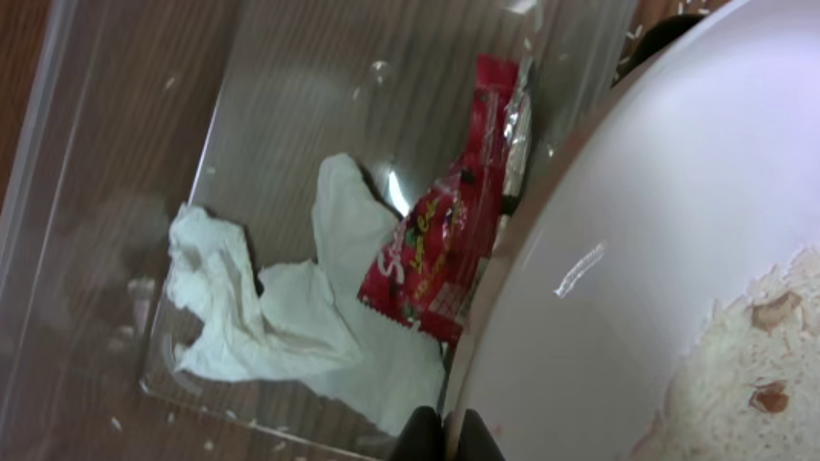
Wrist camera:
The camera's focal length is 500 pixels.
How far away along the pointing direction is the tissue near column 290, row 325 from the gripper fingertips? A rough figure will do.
145 millimetres

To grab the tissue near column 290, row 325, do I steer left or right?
Left

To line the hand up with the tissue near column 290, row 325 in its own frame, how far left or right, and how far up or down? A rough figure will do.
Left 81 millimetres, then down 69 millimetres

